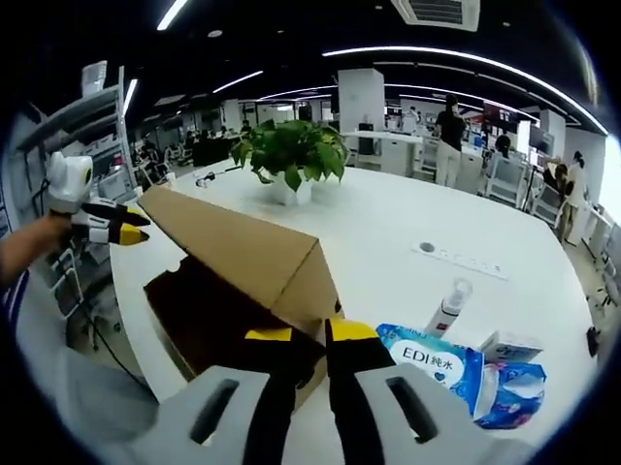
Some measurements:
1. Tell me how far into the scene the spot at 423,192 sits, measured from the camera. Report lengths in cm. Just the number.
76.2
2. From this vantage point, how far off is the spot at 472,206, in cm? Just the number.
64.1
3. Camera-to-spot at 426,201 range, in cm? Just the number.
68.9
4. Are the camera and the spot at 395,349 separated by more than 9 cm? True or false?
True
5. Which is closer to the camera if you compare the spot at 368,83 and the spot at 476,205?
spot at 476,205
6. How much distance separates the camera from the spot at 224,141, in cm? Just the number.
266.8
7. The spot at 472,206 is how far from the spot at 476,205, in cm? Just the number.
4.0
